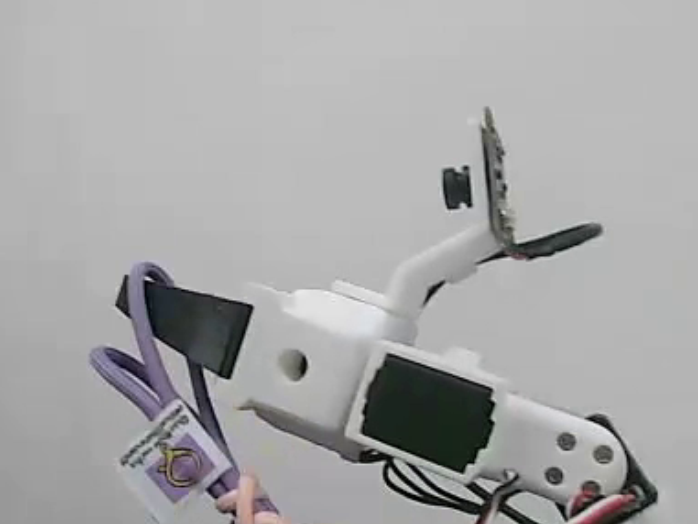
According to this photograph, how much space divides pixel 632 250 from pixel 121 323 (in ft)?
2.174

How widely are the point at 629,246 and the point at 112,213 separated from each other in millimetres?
708

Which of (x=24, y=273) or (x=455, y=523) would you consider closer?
(x=455, y=523)

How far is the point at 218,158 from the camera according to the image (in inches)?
42.40

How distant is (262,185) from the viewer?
102.7 cm

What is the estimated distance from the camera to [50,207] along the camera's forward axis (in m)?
1.242

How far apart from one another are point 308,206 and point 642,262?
15.06 inches

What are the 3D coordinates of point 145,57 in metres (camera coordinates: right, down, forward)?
(-0.291, -0.291, 1.194)

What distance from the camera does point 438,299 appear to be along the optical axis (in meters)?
0.865

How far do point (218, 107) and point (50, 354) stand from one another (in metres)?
0.431

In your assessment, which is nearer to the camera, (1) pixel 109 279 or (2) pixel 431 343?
(2) pixel 431 343

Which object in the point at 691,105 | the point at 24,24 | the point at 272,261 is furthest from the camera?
the point at 24,24

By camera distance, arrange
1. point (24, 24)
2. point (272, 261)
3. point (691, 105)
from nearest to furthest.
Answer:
point (691, 105), point (272, 261), point (24, 24)

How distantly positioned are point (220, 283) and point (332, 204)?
0.594ft

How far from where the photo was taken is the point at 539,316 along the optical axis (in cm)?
80.5

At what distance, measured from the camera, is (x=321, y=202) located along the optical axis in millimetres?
972

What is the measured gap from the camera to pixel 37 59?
1.334 m

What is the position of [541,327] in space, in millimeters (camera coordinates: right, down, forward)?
(183, 62, 802)

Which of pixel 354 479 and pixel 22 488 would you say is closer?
pixel 354 479

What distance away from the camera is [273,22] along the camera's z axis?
1.071 m

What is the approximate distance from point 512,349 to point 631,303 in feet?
0.383

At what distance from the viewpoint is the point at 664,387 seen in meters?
0.735

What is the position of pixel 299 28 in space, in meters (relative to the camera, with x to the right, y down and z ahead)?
(-0.062, -0.288, 1.047)
